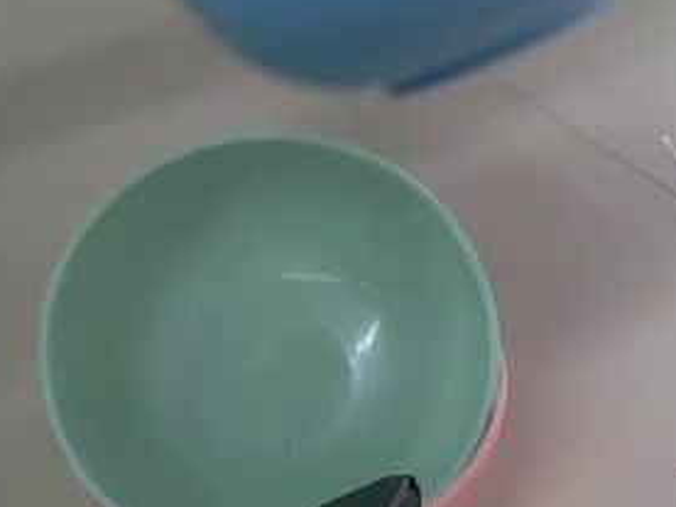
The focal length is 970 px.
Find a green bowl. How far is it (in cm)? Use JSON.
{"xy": [273, 326], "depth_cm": 30.2}
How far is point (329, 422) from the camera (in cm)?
29.6
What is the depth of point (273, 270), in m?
0.30
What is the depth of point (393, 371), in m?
0.30
